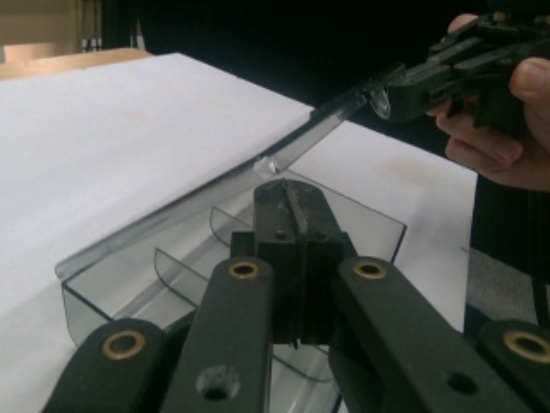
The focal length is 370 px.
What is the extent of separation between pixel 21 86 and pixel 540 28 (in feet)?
1.53

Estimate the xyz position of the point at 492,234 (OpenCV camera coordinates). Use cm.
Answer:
(66.6, 8.7, 119.9)

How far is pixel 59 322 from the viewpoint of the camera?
0.594ft

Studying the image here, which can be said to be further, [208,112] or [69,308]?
[208,112]

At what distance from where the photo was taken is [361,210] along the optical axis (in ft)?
1.13

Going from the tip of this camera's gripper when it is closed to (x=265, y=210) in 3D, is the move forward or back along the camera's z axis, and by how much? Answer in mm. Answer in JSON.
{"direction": "back", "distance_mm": 19}

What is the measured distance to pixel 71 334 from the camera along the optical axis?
0.569 feet

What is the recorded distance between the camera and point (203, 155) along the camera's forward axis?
0.36 metres

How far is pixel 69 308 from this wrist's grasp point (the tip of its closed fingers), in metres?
0.11

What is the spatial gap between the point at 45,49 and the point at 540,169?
1.77 m

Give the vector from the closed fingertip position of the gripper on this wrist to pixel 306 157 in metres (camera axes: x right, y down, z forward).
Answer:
(0.033, -0.060, 0.300)

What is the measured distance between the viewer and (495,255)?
4.037 feet

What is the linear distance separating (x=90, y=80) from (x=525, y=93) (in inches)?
17.70

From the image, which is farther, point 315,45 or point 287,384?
point 315,45

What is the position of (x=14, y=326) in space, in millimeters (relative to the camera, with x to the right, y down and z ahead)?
(-128, 59, 172)

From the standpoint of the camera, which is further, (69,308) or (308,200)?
(69,308)

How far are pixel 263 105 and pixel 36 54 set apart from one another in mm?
1441

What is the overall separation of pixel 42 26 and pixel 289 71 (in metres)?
1.09

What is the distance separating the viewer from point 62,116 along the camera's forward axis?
14.05 inches

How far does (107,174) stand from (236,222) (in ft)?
0.38

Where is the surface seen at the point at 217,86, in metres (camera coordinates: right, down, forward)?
(-0.086, -0.177, 0.543)

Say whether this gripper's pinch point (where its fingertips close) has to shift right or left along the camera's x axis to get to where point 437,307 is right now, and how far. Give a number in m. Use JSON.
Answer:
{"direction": "right", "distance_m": 0.111}

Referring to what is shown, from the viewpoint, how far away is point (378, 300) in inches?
2.56

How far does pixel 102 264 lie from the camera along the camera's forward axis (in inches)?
8.55

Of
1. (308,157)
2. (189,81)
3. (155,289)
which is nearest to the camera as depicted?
(155,289)

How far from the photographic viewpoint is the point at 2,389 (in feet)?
0.49

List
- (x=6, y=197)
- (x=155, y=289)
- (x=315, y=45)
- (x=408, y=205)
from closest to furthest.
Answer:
1. (x=155, y=289)
2. (x=6, y=197)
3. (x=408, y=205)
4. (x=315, y=45)
